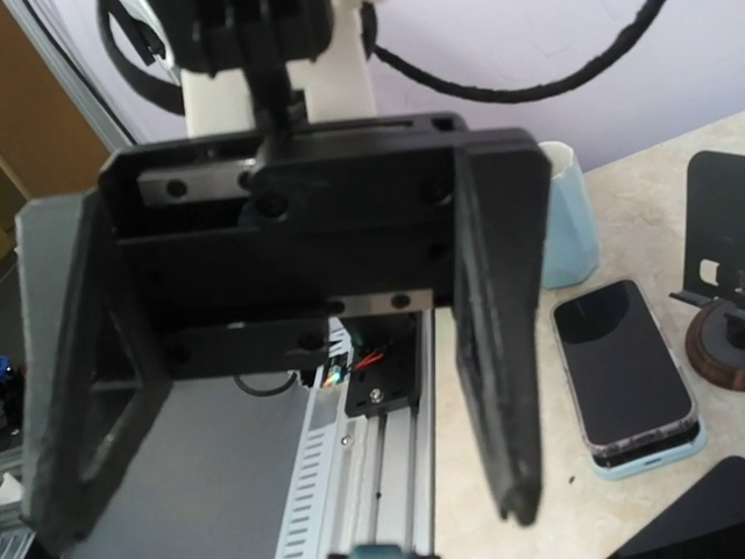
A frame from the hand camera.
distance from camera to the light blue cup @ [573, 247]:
482mm
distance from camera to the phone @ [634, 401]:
357mm
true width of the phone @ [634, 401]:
72mm
